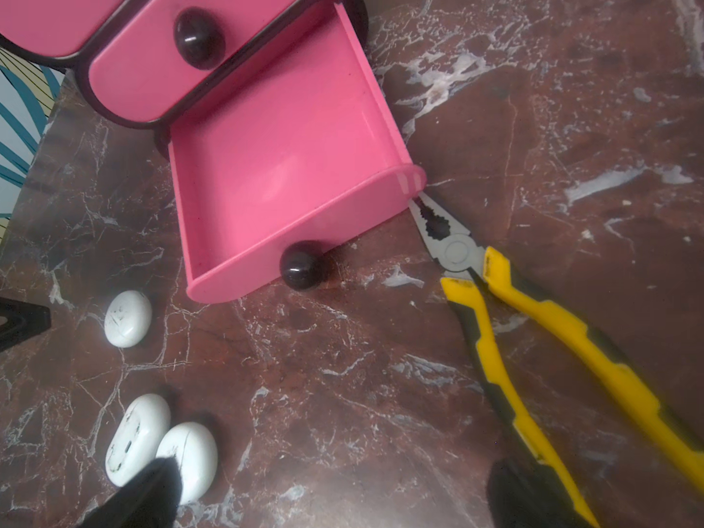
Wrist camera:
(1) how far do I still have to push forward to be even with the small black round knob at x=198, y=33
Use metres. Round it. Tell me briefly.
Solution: I'd say 0.18 metres.
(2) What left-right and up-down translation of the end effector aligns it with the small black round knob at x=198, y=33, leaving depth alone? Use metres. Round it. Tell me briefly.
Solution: 0.08 metres to the left and 0.13 metres up should do it.
